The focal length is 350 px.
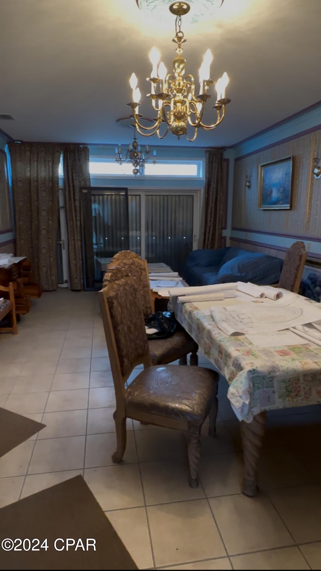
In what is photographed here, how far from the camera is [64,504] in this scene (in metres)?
1.67

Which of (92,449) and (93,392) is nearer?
(92,449)

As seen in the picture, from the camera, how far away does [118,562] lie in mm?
1404

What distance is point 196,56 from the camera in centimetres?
260

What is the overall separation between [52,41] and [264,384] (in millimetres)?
2517

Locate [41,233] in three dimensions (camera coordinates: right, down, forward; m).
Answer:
(-1.96, -0.86, 5.79)

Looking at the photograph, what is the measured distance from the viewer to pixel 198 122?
84.0 inches

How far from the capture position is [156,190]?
6188 mm

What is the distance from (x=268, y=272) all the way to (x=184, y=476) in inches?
116

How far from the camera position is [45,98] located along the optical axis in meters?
3.43

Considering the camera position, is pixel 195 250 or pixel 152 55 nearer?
pixel 152 55

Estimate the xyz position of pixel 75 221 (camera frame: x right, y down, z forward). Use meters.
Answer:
(-1.42, -1.07, 5.91)

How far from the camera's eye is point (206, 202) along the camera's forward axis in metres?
6.14

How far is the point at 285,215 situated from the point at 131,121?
2246 millimetres

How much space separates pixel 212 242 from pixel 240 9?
175 inches

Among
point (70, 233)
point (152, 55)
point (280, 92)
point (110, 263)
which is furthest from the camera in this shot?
point (70, 233)

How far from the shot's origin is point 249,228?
5621 mm

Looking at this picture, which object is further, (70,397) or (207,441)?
(70,397)

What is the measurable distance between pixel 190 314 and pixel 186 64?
199 cm

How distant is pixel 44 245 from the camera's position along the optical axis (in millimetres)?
5840

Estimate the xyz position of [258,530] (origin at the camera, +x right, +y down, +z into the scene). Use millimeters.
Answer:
(429, 1070, 1536)

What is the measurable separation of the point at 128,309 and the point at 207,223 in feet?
15.0

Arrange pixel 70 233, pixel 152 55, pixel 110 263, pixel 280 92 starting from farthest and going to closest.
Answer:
pixel 70 233
pixel 280 92
pixel 110 263
pixel 152 55
